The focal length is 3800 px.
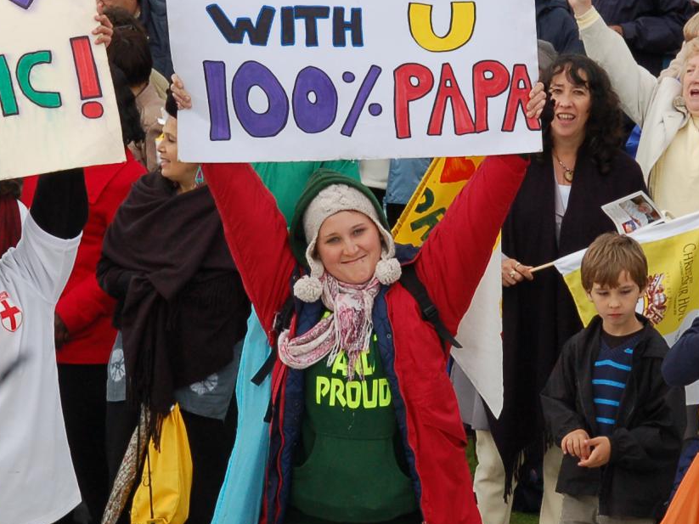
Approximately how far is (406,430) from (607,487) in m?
2.98

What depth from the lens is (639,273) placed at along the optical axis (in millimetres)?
13511

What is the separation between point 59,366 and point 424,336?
229 inches

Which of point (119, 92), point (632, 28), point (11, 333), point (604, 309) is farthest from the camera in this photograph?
point (632, 28)

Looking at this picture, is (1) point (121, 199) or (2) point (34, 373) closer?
(2) point (34, 373)

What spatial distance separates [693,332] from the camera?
36.9 ft

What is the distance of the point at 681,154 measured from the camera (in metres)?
16.4

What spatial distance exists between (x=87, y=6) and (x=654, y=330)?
353 centimetres

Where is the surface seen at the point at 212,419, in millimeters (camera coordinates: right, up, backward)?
(-542, -626, -15064)

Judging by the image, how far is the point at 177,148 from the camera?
1128 cm

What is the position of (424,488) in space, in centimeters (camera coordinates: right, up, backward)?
(20, -62, -1032)

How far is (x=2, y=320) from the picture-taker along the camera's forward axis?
10381mm

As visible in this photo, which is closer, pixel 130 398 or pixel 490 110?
pixel 490 110

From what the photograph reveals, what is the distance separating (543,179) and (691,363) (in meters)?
5.15

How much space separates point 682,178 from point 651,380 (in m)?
2.94

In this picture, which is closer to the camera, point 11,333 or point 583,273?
point 11,333

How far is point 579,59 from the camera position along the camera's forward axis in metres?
15.7

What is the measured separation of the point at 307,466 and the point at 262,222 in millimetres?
774

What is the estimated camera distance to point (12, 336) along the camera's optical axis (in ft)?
34.2

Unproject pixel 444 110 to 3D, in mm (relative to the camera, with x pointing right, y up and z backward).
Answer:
(278, 442, -11090)

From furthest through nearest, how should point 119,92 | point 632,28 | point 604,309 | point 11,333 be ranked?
point 632,28 > point 119,92 > point 604,309 > point 11,333

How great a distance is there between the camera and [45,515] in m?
10.4

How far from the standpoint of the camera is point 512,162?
1084 centimetres
